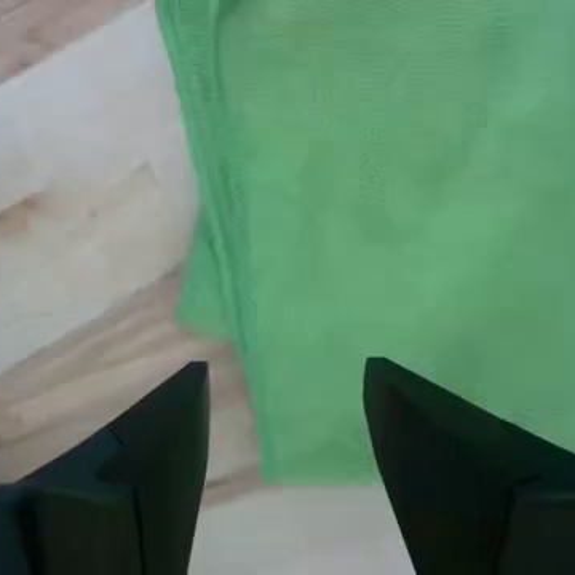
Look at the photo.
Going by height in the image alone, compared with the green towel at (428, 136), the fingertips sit lower.
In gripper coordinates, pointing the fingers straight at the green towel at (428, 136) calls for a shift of 5 cm to the right and 5 cm up.
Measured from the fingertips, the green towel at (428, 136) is 11 cm away.
